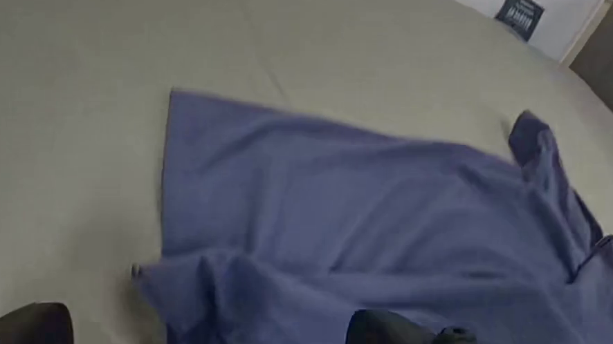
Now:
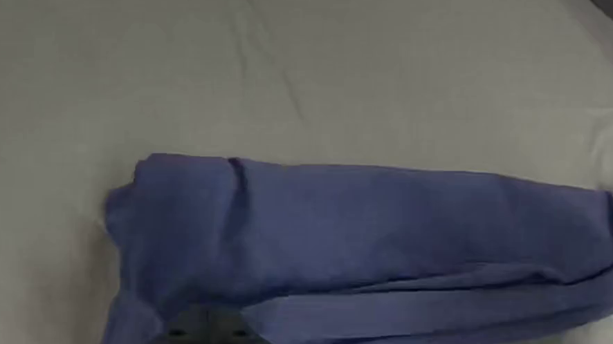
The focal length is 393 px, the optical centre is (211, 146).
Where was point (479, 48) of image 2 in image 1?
[491, 149]
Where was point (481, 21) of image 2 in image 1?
[495, 119]
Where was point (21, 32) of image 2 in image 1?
[43, 85]
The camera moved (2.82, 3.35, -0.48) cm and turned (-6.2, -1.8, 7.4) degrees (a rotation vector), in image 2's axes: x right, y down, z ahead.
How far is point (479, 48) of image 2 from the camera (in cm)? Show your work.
Match in image 1: (491, 149)
Lens distortion: too large to triangulate
Depth by eye ~ 39.8 cm
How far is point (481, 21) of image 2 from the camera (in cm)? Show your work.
Match in image 1: (495, 119)
Lens distortion: too large to triangulate
Depth by eye ~ 44.3 cm
